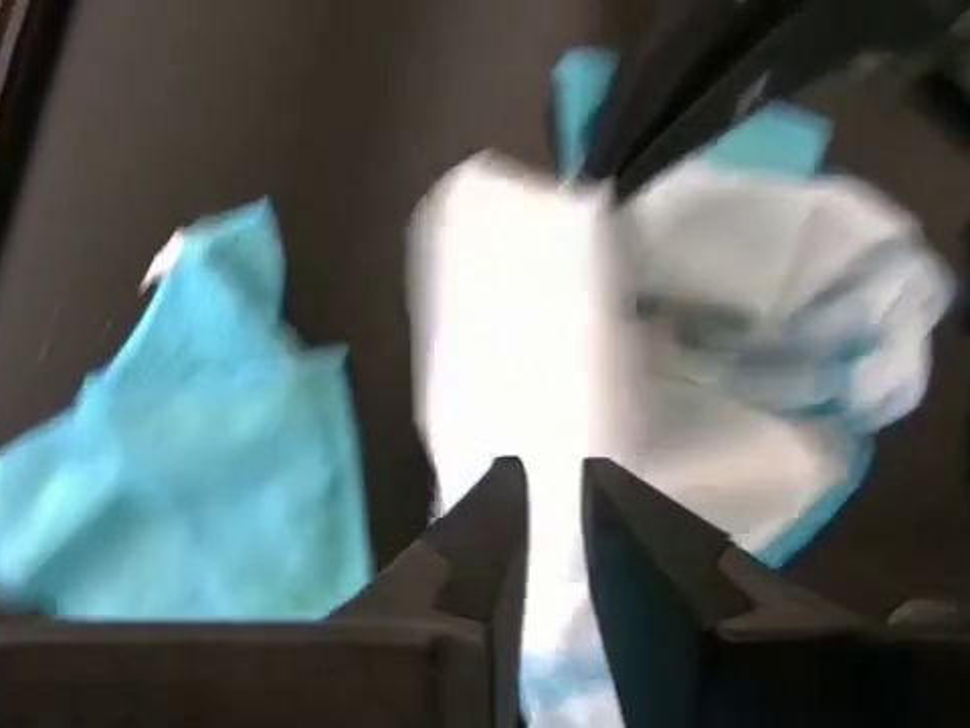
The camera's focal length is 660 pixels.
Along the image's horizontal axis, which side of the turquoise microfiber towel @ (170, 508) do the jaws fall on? right
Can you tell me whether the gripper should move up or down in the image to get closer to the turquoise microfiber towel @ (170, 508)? down
